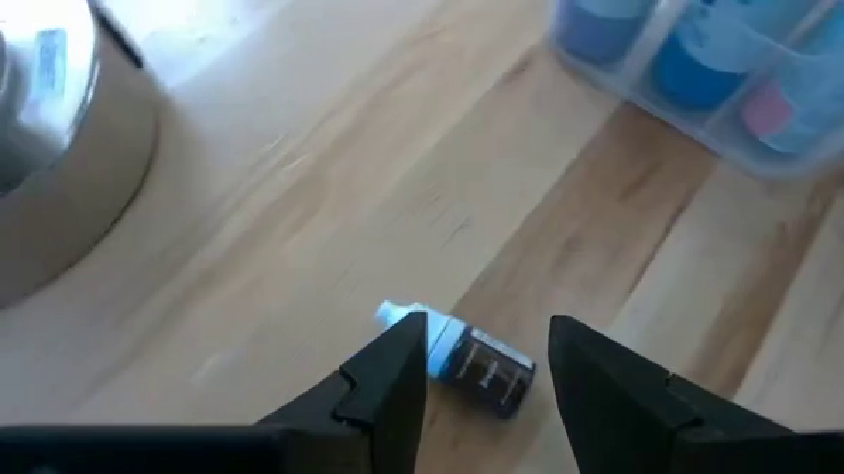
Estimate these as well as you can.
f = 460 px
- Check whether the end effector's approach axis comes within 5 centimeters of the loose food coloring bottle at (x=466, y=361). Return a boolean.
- True
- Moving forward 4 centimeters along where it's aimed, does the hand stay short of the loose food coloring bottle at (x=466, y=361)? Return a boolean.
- False
